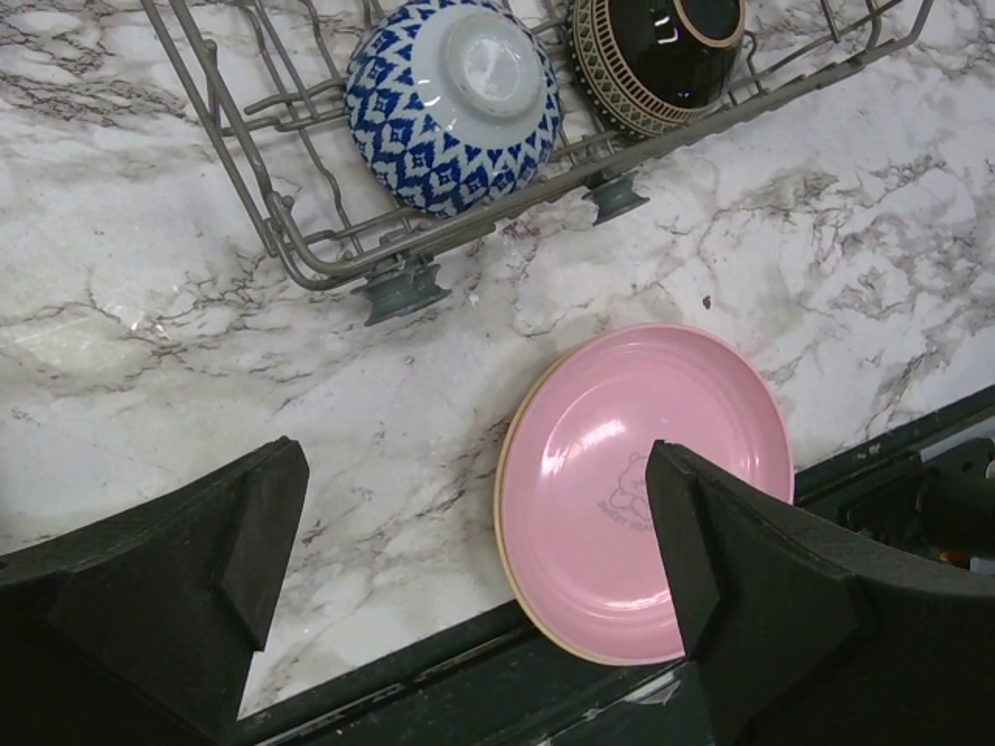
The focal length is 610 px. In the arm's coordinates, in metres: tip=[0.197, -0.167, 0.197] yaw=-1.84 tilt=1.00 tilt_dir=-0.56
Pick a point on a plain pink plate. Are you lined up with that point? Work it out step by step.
Plain pink plate: pixel (655, 381)
Spot straight below the gripper: (345, 437)
Gap right in the picture ≈ 0.184 m
Gap up in the picture ≈ 0.033 m
Picture right, in the arm's axes = (cos(yaw), sin(yaw)) = (cos(-1.84), sin(-1.84)) = (-0.266, -0.964)
Picture up, in the arm's axes = (-sin(yaw), cos(yaw)) = (0.964, -0.266)
Move = gap right × picture right + gap up × picture up = 0.184 × (-0.266, -0.964) + 0.033 × (0.964, -0.266) = (-0.017, -0.186) m
New position = tip + move = (0.197, -0.167) + (-0.017, -0.186) = (0.180, -0.353) m
Length of the move = √((-0.017)² + (-0.186)²) = 0.187 m
Lined up (within 0.02 m)? 0.187 ≥ 0.02, so no
